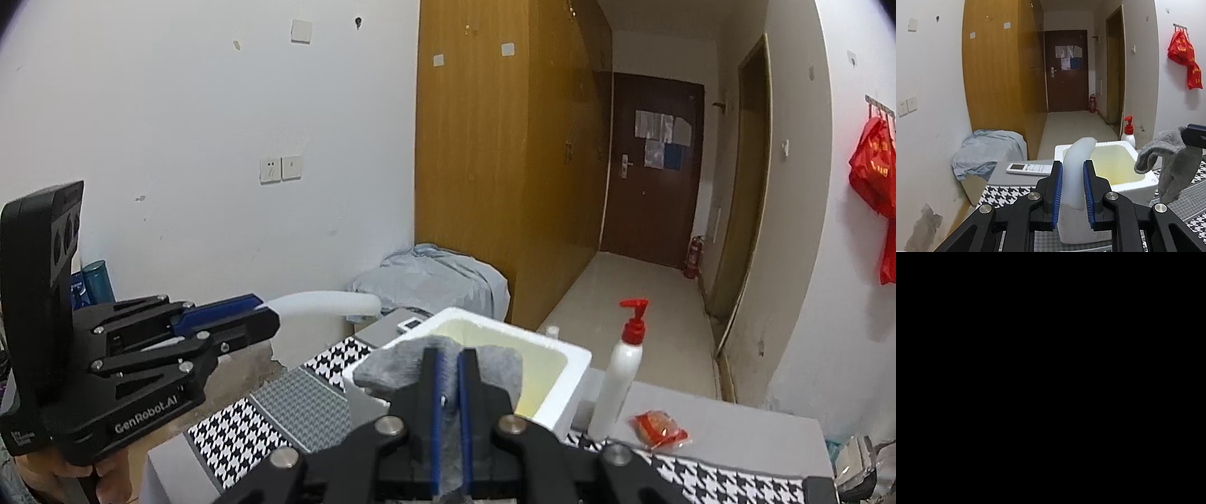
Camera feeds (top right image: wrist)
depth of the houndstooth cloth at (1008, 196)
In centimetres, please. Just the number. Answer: 43.6
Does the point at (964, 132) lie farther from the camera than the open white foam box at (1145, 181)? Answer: Yes.
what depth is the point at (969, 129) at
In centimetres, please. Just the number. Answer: 147.5
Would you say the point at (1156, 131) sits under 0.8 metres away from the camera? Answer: No.
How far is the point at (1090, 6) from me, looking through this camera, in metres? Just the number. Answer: 2.763
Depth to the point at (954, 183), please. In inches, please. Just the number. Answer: 43.4
